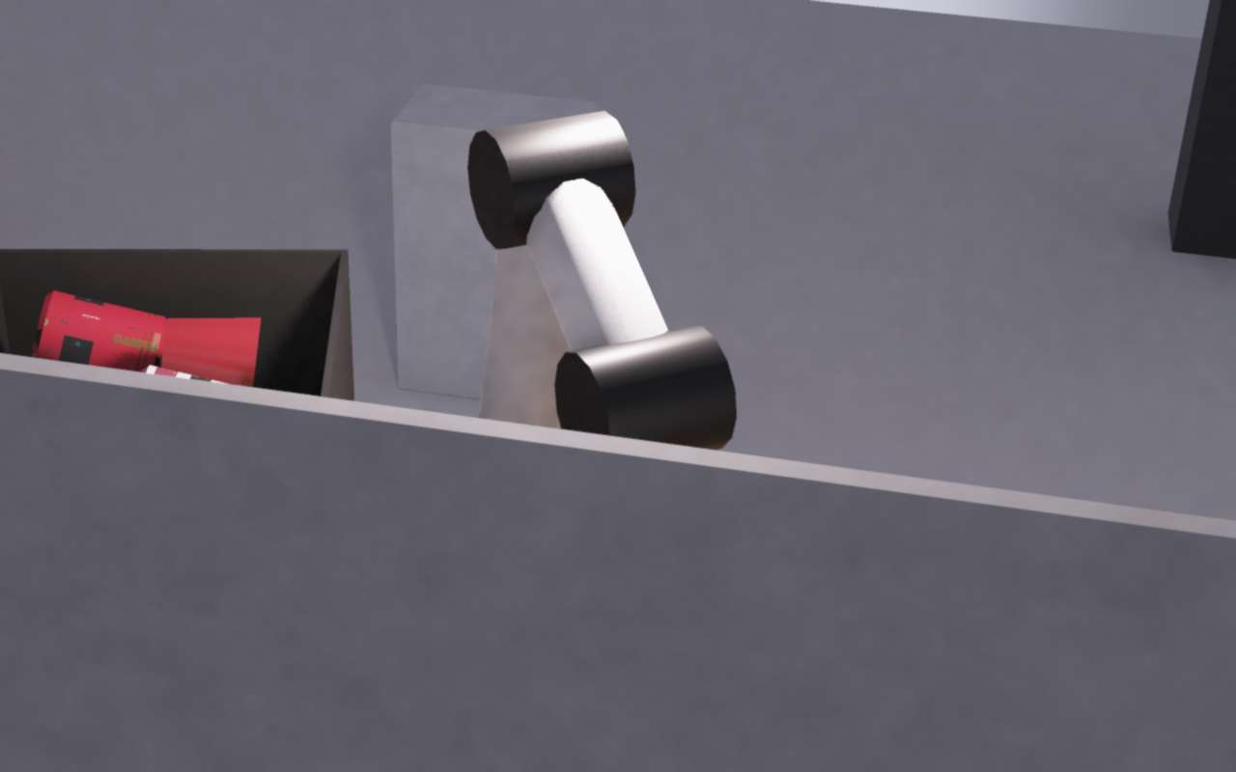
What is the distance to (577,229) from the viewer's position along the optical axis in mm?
1637

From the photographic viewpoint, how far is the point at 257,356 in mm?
2247

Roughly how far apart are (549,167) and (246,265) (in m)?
0.65

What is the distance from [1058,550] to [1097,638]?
73 millimetres

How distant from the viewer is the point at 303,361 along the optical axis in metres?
2.25

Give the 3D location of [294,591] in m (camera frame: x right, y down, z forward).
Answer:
(-0.231, 0.147, 1.375)

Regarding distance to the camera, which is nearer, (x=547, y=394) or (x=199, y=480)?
(x=199, y=480)

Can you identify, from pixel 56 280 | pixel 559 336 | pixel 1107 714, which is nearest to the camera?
pixel 1107 714

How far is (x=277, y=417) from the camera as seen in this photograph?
130.3 centimetres

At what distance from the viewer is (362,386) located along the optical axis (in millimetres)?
4101

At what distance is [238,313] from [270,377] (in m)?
0.09

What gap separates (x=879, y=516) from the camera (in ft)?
4.09

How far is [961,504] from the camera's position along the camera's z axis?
4.030 ft

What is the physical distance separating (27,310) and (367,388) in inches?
74.98

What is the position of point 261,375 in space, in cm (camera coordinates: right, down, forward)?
(-41.9, -1.2, 226.0)

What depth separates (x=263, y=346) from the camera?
2.24 m

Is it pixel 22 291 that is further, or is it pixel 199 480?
pixel 22 291
